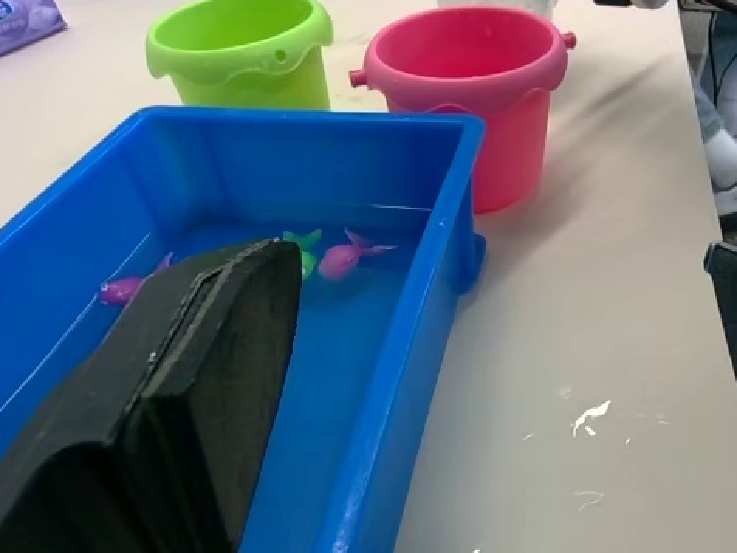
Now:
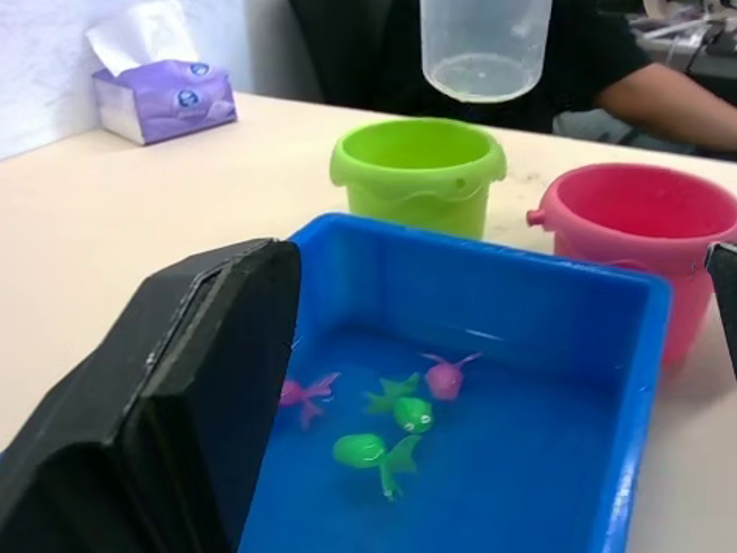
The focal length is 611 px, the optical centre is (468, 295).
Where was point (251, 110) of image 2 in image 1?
[80, 13]
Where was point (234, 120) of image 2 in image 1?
[63, 27]
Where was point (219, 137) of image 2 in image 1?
[49, 48]
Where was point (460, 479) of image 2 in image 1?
[314, 335]
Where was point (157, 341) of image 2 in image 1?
on the gripper
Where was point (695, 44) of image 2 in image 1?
out of view
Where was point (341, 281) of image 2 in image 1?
[178, 174]
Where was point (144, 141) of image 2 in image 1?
out of view
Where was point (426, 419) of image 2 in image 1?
hidden
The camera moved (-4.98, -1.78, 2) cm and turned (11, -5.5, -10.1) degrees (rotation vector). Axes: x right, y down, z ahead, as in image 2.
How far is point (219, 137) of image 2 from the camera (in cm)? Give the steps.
Match in image 1: (49, 48)
Lens distortion: too large to triangulate
Depth: about 70.0 cm
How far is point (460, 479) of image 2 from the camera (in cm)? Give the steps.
Match in image 1: (314, 335)
Lens distortion: small
Without the rotation = (314, 335) rotated by (-11, 5.5, 10.1) degrees = (357, 430)
Disparity in x = 357 - 460 = -103 px
Pixels from centre = 357 - 468 = -111 px
Depth = (focal length * move right - pixels from centre * move ahead) / disparity = (611 * (-4.98) - (-111) * 2) / (-103) = (-3042.78 - (-222)) / (-103) = -2820.78 / (-103) = 27.4 cm
